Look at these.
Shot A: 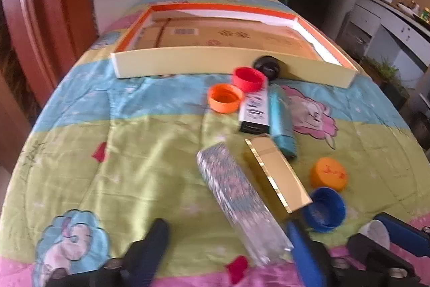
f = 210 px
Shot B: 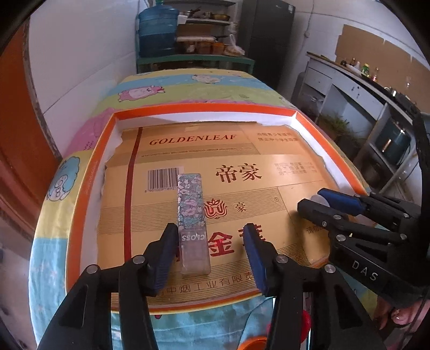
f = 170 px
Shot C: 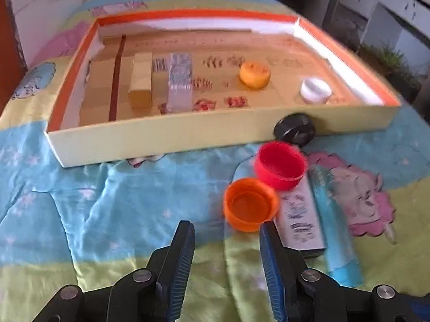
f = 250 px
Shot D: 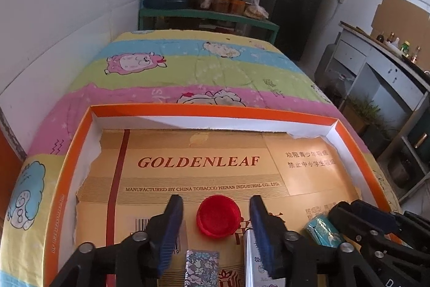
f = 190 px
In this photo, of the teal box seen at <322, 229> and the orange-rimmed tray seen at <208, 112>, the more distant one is the orange-rimmed tray.
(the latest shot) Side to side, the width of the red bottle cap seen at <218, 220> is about 3.2 centimetres.
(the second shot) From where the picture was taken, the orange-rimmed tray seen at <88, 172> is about 12.0 centimetres away.
